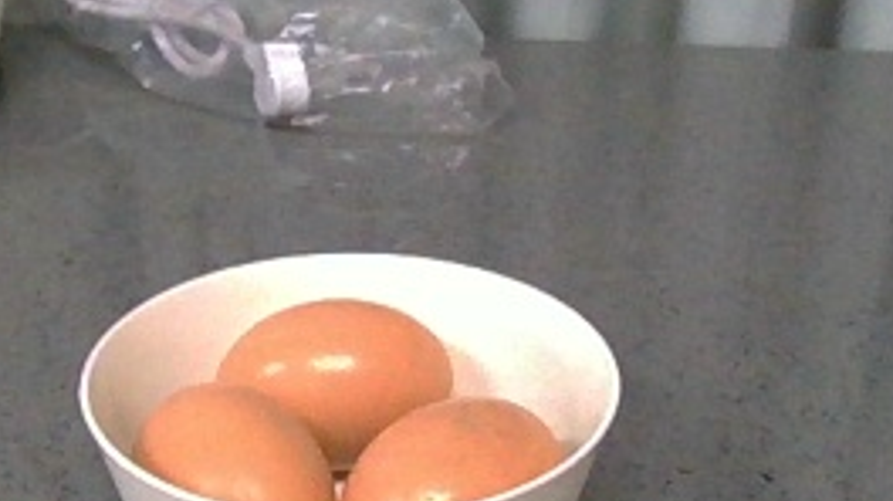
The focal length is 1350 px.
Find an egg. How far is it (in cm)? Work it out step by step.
Location: (468, 448)
Edge pixels: (346, 482), (544, 425)
Size in the image = √((544 − 346)² + (482 − 425)²) = 206 px
True size ≈ 4.4 cm
Depth = focal length × true size / size in the image = 1350 × 4.4 / 206 = 28.8 cm
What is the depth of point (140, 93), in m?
0.615
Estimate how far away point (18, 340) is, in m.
0.411
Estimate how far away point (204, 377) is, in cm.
32.9
